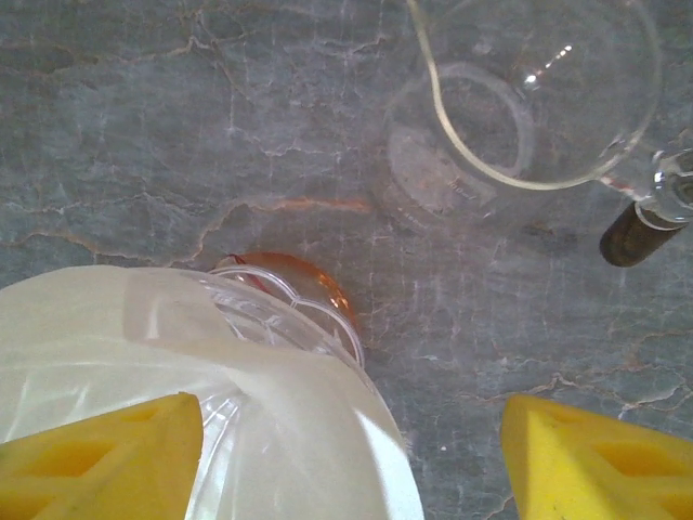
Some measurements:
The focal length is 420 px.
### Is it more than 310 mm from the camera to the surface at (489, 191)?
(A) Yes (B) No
B

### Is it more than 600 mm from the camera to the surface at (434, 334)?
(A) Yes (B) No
B

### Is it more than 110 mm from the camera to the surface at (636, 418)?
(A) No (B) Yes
B

